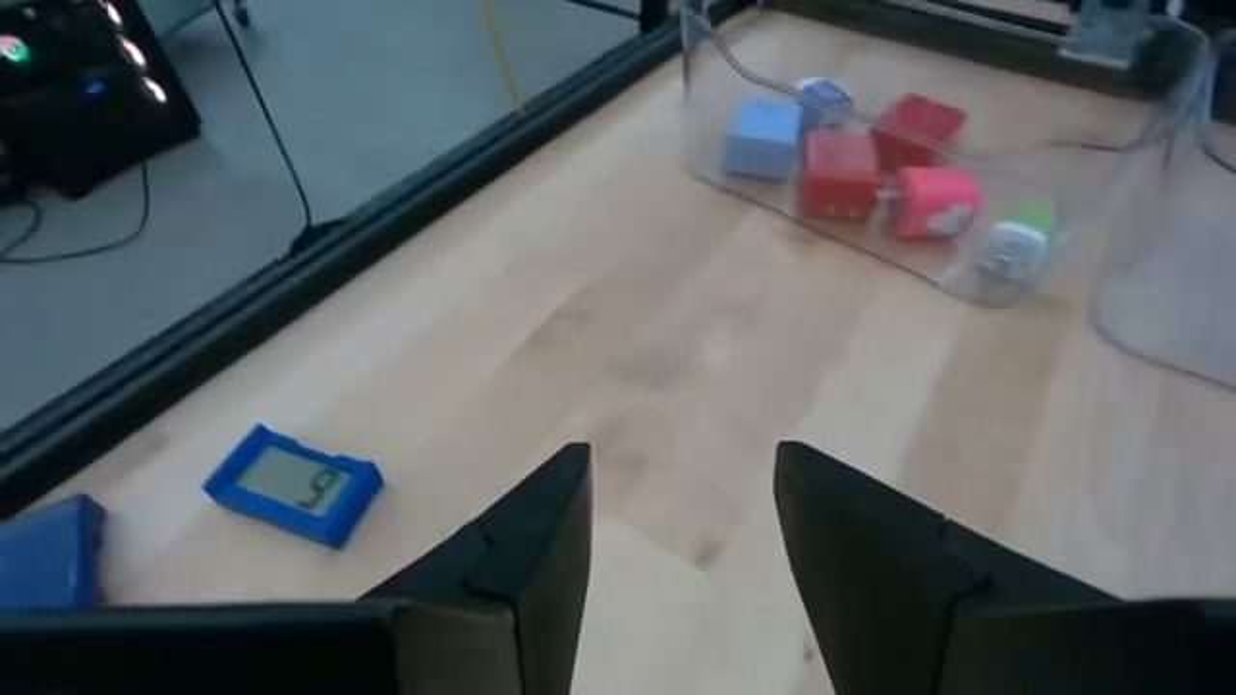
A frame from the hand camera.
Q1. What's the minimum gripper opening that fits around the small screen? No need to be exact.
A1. 3 centimeters.

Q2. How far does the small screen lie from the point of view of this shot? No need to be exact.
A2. 27 centimeters.

